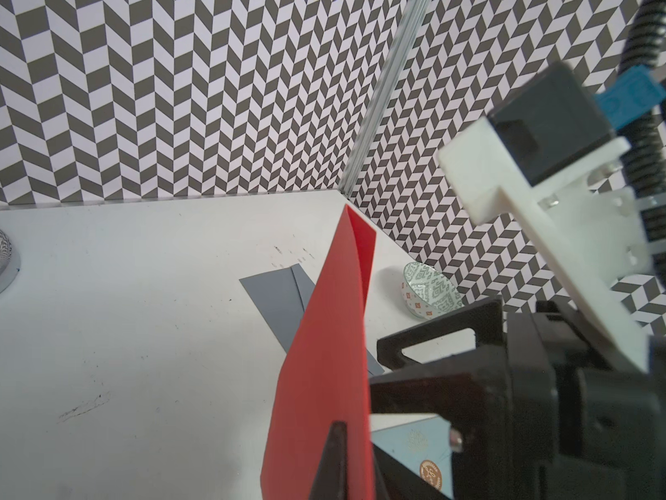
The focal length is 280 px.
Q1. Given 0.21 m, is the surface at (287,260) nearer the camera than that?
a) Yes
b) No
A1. b

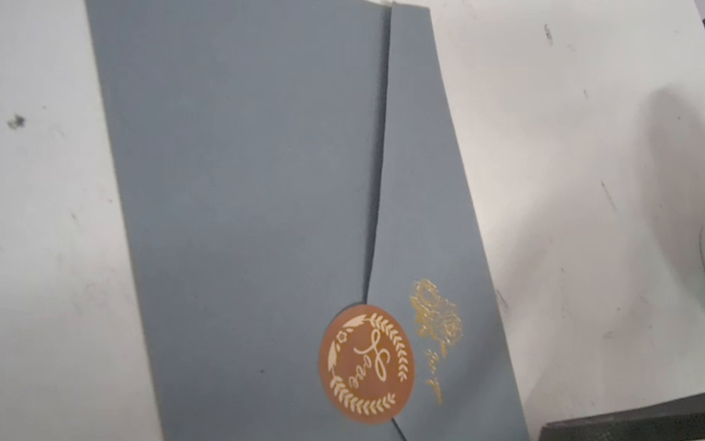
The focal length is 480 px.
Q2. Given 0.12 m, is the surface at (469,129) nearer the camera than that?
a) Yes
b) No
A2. b

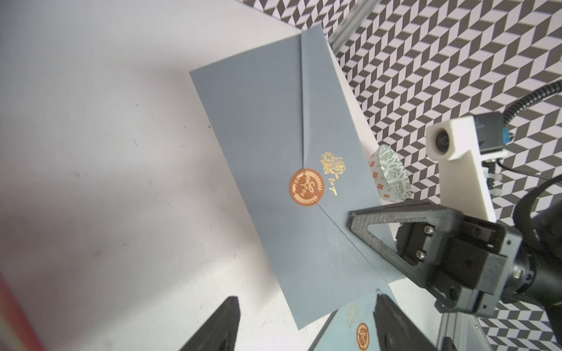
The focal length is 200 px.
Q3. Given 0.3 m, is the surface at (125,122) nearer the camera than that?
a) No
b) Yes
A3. b

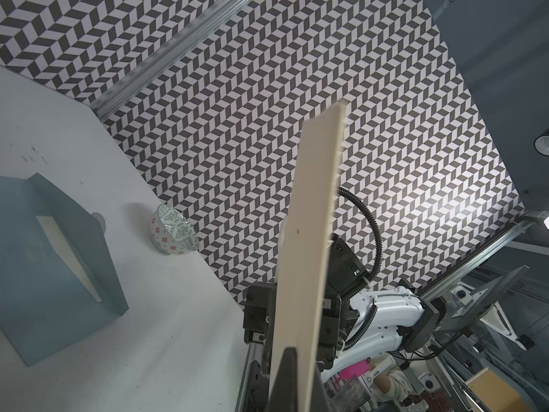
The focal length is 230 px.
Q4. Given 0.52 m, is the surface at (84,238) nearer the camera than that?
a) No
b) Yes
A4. b

